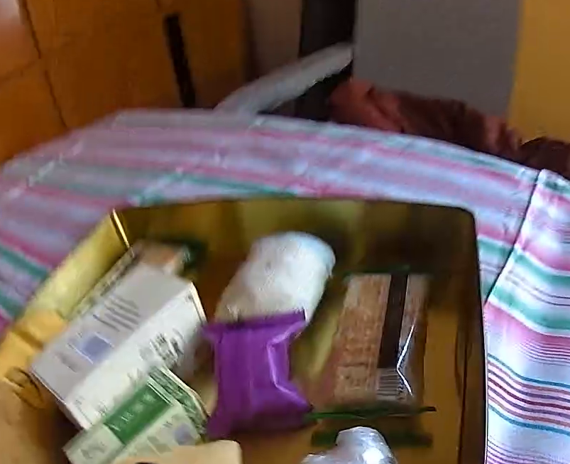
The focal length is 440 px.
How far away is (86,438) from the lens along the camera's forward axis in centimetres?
17.5

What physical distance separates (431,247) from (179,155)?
1.185 feet

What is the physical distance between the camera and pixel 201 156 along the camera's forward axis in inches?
20.04

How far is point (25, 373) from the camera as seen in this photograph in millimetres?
209

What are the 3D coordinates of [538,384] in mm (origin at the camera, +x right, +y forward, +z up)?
(140, 201, -79)

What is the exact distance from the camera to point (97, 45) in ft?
3.063

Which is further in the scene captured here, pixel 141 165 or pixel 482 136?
pixel 141 165

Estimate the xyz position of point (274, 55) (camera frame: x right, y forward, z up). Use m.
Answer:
(-0.050, 1.399, 0.605)

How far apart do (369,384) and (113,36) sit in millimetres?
1079

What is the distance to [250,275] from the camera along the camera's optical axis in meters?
0.245

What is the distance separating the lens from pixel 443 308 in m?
0.252

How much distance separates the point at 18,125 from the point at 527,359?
991 millimetres

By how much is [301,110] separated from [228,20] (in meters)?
0.623

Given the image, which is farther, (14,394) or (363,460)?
(14,394)

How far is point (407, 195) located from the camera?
0.363 meters

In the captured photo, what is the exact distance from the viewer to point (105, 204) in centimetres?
46.9

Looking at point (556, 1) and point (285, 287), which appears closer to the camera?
point (285, 287)

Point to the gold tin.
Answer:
[475,340]
